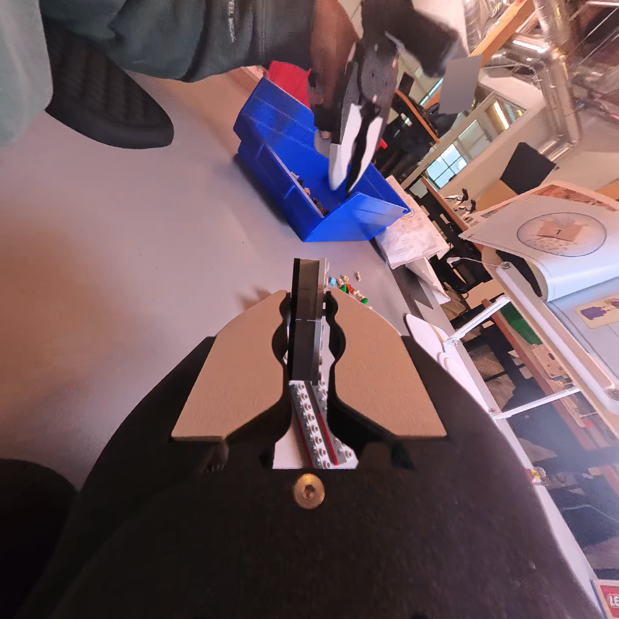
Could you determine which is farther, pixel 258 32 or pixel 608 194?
pixel 608 194

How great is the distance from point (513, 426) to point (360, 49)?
7.200 feet

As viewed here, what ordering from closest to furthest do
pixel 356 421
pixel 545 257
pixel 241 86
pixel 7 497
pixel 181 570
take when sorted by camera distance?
1. pixel 181 570
2. pixel 356 421
3. pixel 7 497
4. pixel 545 257
5. pixel 241 86

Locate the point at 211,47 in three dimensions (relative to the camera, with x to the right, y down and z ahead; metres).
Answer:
(-0.109, -0.291, 0.289)

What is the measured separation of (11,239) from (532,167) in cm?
232.5

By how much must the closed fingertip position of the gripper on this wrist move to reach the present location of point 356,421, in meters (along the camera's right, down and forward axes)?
(0.012, 0.037, -0.077)

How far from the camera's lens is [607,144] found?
352.4 centimetres

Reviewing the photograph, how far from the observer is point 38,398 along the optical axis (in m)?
0.120

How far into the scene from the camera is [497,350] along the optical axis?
59.87 inches

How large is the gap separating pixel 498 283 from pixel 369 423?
42.8cm

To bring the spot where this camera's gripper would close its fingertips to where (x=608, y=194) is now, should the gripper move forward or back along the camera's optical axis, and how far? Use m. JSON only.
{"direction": "forward", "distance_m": 3.033}

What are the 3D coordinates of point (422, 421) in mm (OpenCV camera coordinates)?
(29, 29, 66)

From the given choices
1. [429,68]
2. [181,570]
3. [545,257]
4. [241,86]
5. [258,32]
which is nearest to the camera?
[181,570]

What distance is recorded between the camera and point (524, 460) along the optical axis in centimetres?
43.8

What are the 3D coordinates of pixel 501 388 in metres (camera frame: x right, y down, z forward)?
(1.955, 0.808, 2.640)

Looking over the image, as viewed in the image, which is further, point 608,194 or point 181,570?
point 608,194

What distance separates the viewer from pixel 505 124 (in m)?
4.678

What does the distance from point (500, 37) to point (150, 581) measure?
17.512ft

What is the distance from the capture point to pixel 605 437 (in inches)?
46.47

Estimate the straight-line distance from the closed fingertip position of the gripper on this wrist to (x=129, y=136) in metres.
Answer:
0.251

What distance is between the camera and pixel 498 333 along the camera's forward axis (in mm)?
1532

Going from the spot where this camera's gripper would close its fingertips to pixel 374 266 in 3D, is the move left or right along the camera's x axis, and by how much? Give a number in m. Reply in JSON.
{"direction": "right", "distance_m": 0.127}

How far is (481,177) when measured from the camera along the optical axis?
4439 mm

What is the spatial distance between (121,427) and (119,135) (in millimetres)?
287

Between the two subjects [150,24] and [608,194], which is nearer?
[150,24]

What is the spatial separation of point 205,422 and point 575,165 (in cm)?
571.3

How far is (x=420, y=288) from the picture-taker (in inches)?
24.39
